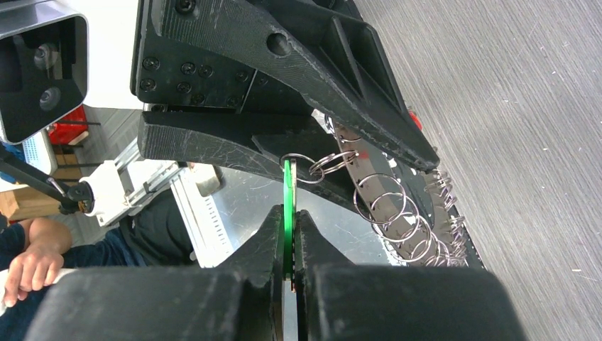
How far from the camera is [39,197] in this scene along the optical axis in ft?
8.074

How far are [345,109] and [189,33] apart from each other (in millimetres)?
62

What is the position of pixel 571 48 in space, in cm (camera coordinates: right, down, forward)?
(33.3, -15.3, 36.9)

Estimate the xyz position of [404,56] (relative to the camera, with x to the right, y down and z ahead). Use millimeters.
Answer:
(164, -181, 469)

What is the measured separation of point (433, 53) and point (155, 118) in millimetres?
439

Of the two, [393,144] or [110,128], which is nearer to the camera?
[393,144]

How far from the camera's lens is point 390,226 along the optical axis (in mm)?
143

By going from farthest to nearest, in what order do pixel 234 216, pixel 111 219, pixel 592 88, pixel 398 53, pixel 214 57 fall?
pixel 111 219
pixel 234 216
pixel 398 53
pixel 592 88
pixel 214 57

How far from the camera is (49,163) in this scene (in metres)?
2.102

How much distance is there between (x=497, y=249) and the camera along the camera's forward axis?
433mm

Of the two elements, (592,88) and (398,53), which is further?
(398,53)

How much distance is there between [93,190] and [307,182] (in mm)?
897

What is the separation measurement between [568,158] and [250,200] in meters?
0.524

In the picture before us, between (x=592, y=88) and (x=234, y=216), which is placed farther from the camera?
(x=234, y=216)

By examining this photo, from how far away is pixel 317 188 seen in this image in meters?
0.145

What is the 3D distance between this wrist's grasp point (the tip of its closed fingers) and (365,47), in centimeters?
8.8

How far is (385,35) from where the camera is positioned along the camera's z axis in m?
0.479

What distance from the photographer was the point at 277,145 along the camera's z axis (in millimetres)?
148

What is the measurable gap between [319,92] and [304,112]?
0.202 ft

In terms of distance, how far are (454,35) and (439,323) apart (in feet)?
1.638

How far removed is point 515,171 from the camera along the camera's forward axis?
0.411 meters

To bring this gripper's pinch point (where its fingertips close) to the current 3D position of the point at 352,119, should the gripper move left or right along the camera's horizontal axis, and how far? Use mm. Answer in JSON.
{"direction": "right", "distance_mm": 25}

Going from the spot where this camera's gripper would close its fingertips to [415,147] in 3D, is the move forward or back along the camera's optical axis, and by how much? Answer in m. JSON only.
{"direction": "back", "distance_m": 0.027}

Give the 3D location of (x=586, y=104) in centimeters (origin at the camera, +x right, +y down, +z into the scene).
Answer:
(35.0, -8.5, 36.7)

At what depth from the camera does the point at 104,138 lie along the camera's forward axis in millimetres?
2539

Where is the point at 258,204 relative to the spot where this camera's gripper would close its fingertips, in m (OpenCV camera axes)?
(-0.078, 0.044, 0.497)

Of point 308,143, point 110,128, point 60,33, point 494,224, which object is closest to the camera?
point 60,33
